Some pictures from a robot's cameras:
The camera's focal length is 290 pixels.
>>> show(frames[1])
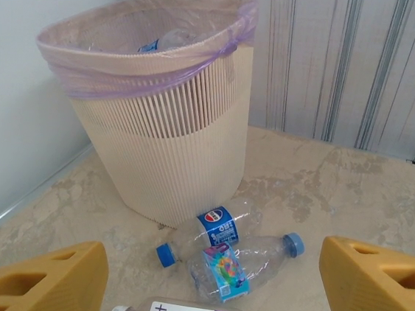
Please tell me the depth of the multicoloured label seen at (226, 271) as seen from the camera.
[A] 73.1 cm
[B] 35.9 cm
[B] 35.9 cm
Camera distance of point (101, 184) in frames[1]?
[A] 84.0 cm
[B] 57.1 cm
[B] 57.1 cm
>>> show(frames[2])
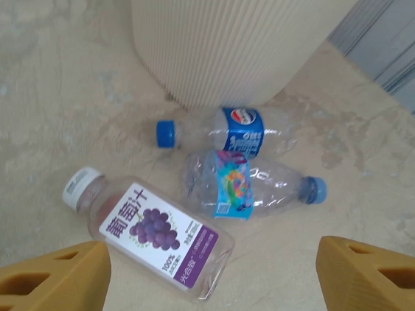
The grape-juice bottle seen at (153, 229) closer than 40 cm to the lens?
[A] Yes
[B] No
[A] Yes
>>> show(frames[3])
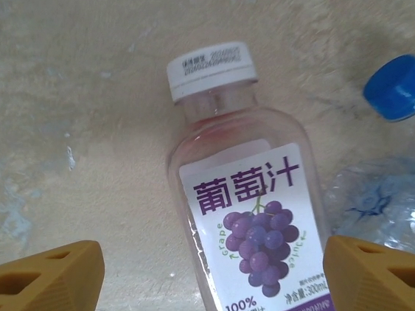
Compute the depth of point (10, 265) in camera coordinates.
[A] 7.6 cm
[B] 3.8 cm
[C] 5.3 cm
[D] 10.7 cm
[A] 7.6 cm
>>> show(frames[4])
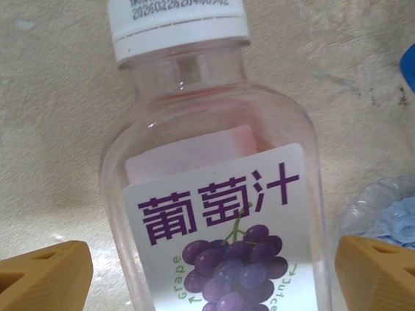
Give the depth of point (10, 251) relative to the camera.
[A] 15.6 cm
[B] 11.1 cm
[B] 11.1 cm
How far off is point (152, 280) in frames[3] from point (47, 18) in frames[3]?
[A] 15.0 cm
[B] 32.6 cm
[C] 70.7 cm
[A] 15.0 cm
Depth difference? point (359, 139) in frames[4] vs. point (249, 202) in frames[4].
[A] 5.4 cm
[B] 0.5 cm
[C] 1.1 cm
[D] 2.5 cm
[A] 5.4 cm
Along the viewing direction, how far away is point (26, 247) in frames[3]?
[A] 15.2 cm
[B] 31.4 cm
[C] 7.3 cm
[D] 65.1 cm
[A] 15.2 cm
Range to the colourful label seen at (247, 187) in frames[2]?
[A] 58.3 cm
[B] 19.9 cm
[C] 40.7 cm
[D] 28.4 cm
[D] 28.4 cm
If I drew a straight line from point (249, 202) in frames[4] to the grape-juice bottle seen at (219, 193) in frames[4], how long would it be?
1.0 cm
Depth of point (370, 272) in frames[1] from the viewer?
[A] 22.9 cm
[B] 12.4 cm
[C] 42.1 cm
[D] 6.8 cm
[D] 6.8 cm
